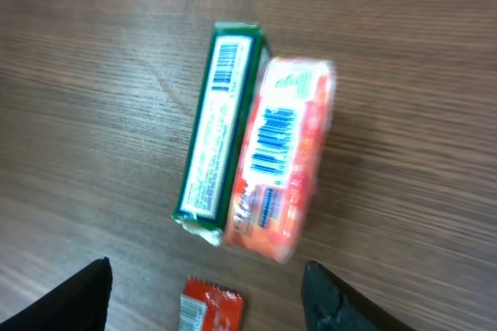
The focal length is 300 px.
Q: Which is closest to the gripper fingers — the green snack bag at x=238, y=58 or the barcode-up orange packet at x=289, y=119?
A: the barcode-up orange packet
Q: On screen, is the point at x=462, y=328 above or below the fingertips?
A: below
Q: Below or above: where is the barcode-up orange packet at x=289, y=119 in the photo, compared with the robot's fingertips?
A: above
